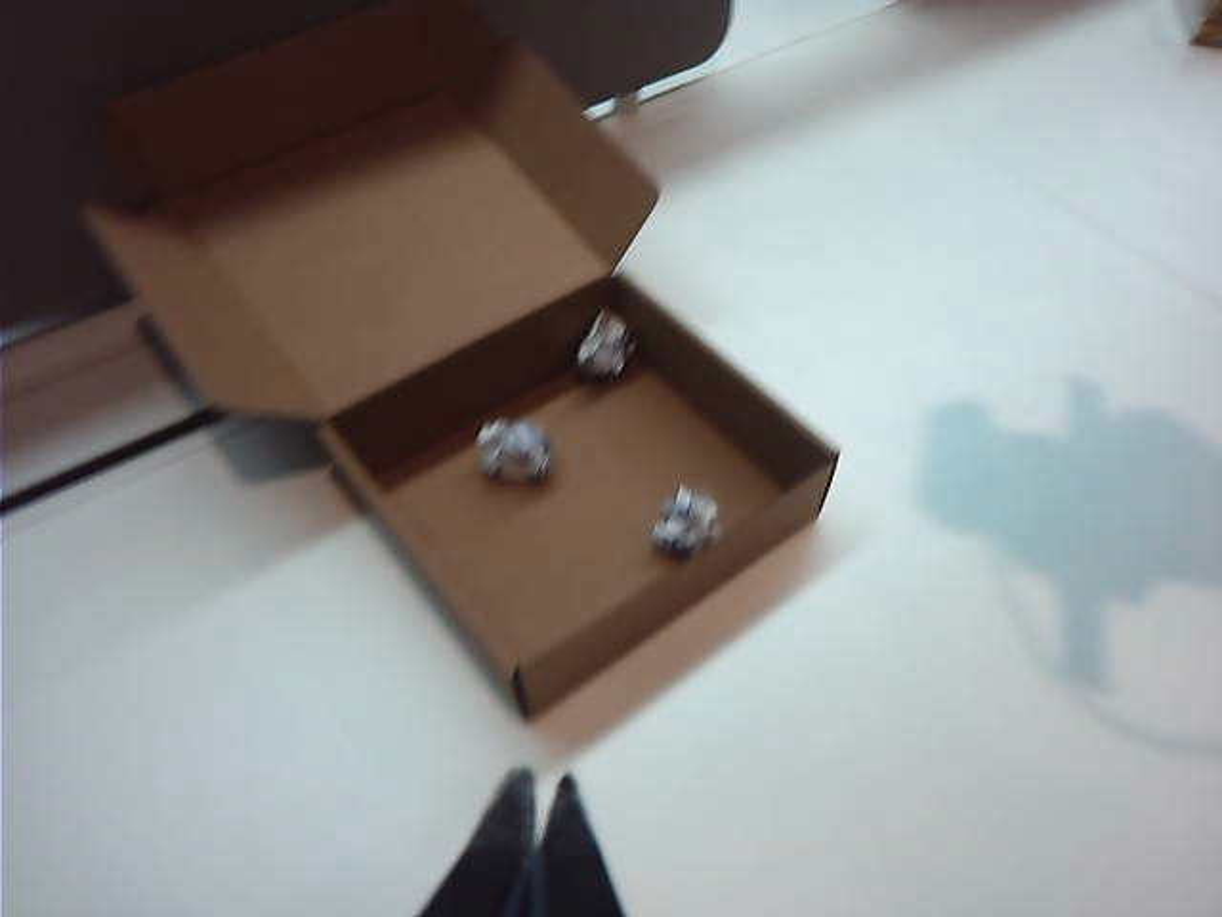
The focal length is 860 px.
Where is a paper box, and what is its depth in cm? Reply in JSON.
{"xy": [384, 230], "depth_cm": 53.5}
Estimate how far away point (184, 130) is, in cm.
51.4
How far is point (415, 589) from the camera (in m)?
0.47
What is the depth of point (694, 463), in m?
0.52
